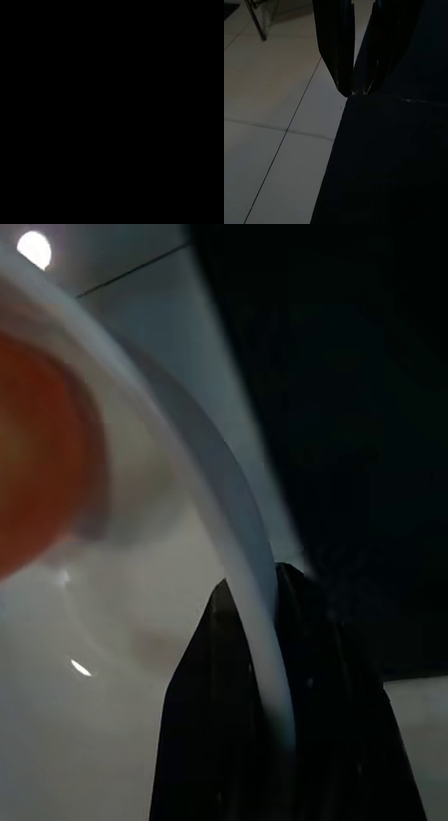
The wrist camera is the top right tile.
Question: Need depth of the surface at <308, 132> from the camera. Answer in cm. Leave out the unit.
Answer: 56.9

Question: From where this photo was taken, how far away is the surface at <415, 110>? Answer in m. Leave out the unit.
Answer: 0.530

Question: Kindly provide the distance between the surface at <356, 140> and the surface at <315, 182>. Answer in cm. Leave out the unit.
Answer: 15.0

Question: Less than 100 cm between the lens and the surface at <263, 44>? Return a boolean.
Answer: True

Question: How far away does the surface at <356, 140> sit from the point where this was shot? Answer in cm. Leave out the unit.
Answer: 50.9

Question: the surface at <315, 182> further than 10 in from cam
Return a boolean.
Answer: True

